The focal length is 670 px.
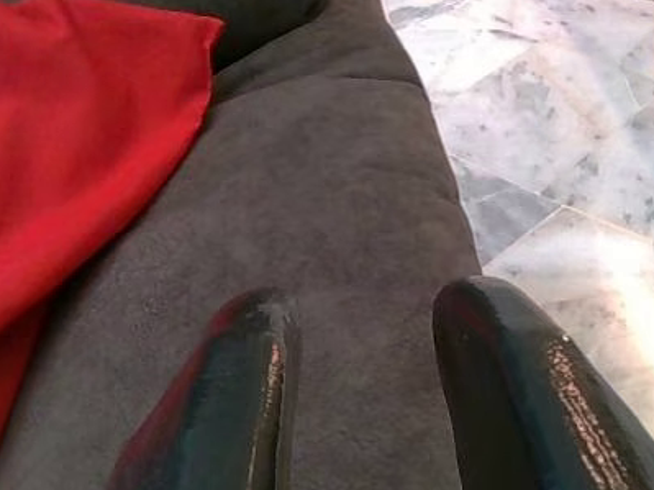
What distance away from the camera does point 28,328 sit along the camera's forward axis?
317mm

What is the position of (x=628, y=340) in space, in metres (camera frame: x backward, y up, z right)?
(-0.927, -0.133, 0.422)

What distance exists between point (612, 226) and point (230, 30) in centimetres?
83.1

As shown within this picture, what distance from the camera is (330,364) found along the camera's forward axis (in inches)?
9.99

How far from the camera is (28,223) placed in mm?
347

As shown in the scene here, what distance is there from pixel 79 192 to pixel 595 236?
910 mm

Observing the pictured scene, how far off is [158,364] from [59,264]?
86 millimetres

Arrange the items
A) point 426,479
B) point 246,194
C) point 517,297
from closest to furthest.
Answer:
point 517,297 < point 426,479 < point 246,194

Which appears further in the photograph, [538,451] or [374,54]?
[374,54]

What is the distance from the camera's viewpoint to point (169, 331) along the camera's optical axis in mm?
284

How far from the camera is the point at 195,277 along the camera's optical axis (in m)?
0.303

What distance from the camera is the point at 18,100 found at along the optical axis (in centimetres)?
37.5

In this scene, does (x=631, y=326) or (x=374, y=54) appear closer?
(x=374, y=54)

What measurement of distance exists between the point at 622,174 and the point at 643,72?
1.147ft

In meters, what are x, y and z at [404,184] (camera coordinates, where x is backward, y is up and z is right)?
(-0.347, 0.032, 0.040)

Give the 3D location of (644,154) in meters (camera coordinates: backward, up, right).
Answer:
(-1.206, 0.164, 0.578)

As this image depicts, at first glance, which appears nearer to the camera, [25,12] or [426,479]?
[426,479]

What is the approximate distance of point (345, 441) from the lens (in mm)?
229

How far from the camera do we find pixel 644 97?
1.332 meters

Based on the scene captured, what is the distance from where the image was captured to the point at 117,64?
1.294ft

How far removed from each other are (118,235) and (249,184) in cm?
7.5

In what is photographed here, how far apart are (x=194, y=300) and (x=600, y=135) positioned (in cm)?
115.5

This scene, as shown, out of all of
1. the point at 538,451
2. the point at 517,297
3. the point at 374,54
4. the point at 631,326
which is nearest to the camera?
the point at 538,451
